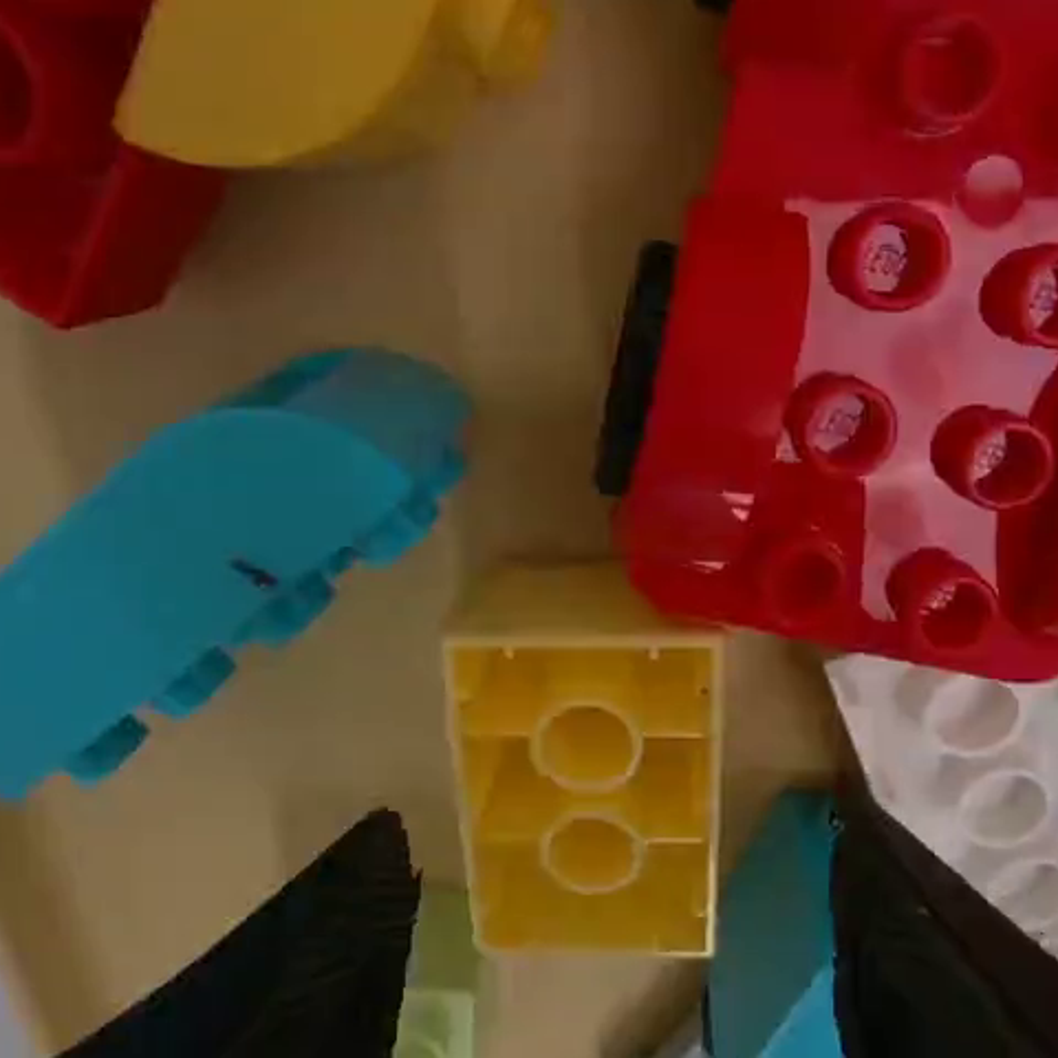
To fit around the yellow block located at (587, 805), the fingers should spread 32 mm.
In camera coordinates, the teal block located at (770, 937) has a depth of 116 mm.
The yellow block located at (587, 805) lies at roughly 106 mm from the camera.
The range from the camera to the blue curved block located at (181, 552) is 86 mm.
